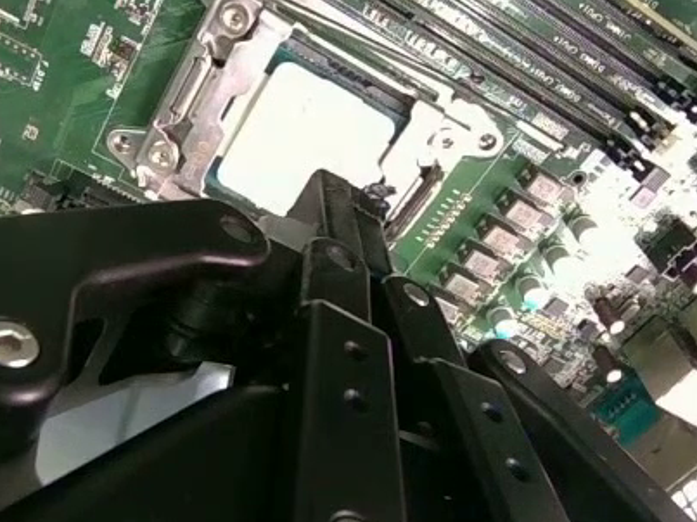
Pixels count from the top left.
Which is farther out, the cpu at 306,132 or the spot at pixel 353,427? the cpu at 306,132
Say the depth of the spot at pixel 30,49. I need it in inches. 7.3in
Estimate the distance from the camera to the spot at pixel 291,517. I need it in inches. 2.5in
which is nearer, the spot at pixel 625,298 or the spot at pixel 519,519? the spot at pixel 519,519
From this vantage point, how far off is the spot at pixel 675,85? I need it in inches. 7.7in
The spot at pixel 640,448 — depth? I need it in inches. 10.1in
